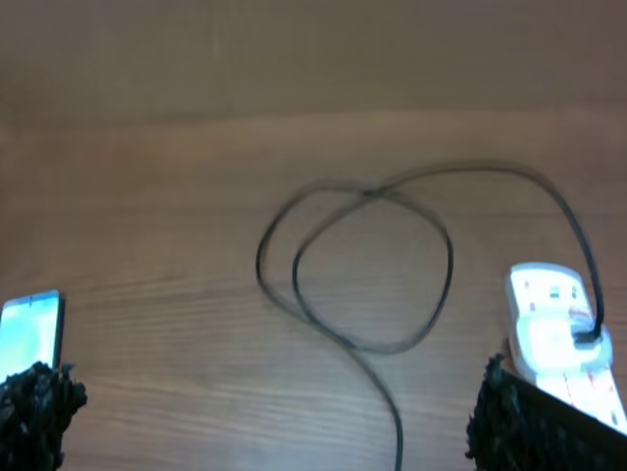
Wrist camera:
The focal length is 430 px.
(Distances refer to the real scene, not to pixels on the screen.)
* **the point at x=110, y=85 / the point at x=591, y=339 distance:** 62.7 cm.
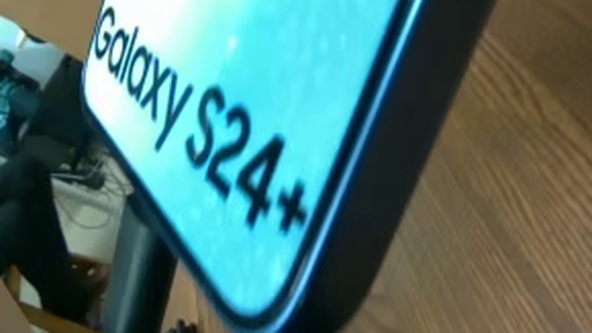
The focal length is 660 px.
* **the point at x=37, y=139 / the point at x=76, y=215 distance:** 49.7 cm.
